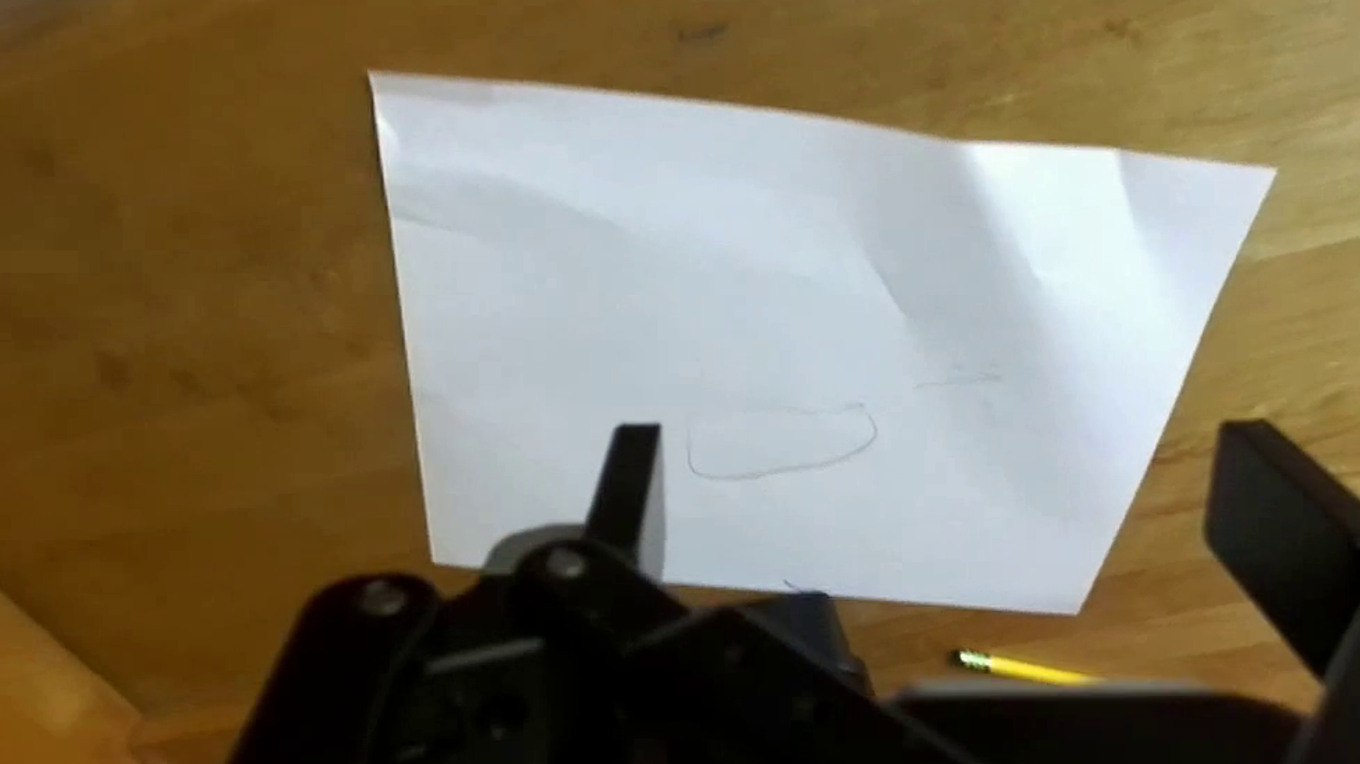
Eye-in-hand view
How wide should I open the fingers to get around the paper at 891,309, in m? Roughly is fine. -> Close to 0.28 metres.
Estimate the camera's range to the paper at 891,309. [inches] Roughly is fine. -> The depth is 14 inches.
